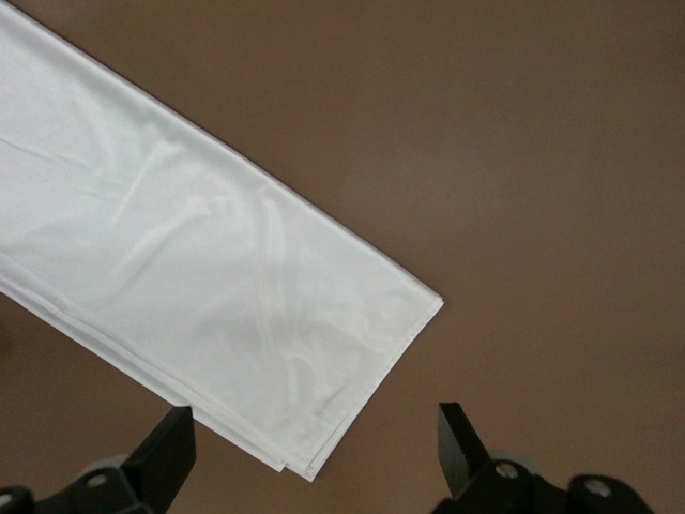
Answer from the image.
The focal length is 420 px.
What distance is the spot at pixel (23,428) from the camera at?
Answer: approximately 62.0 cm
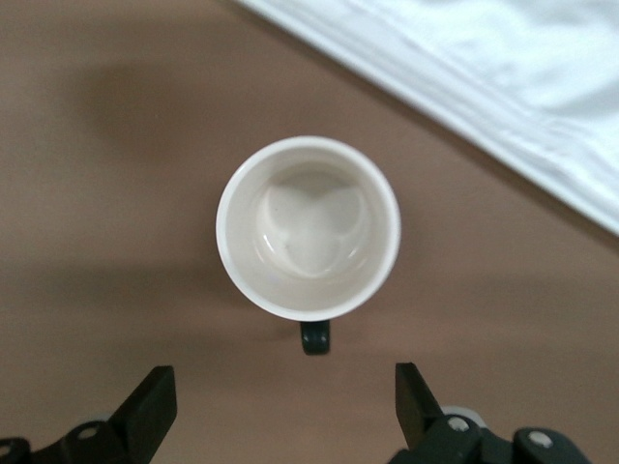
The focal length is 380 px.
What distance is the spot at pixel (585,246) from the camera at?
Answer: approximately 26.9 cm
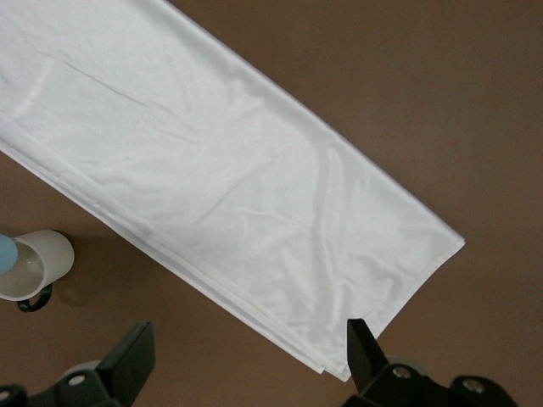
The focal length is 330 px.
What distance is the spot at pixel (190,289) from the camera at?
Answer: approximately 57.3 cm
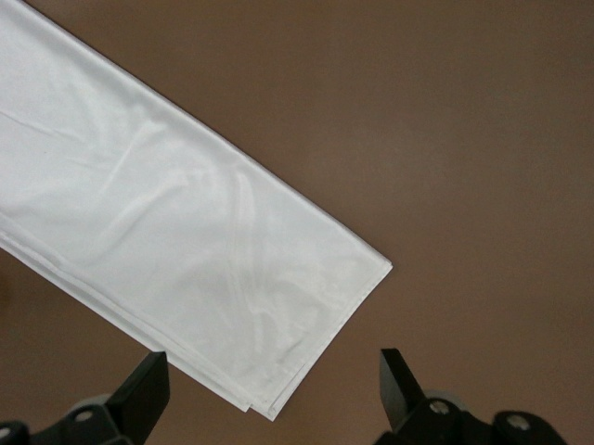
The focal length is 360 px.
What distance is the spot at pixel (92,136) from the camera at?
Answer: approximately 57.9 cm
